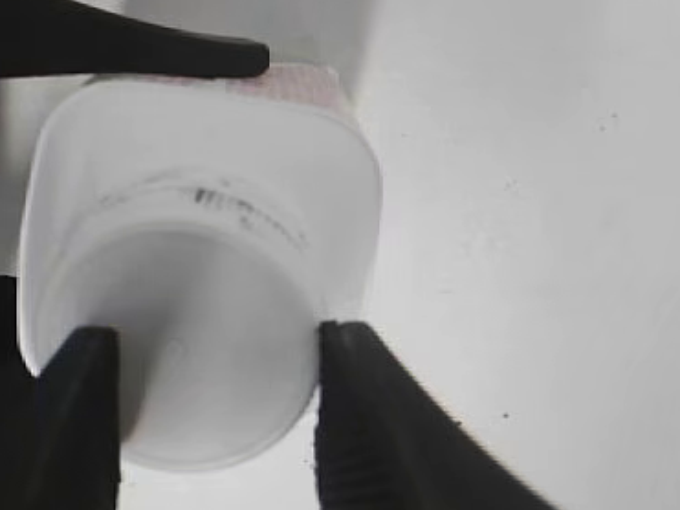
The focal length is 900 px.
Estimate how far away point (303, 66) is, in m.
0.22
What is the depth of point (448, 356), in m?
0.25
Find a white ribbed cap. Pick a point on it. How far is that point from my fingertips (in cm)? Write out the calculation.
Where the fingertips would meet: at (221, 390), depth ~ 12.1 cm
White ribbed cap: at (211, 382), depth ~ 11.9 cm
Ahead = object depth - fingertip depth = 11.9 - 12.1 = -0.2 cm
Right of the fingertips ~ -0.1 cm
Down from the fingertips ~ -0.1 cm
Straight-line distance = sqrt(ahead**2 + right**2 + down**2) = sqrt((-0.2)**2 + (-0.1)**2 + (-0.1)**2) = 0.2 cm
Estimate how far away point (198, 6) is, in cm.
22.6
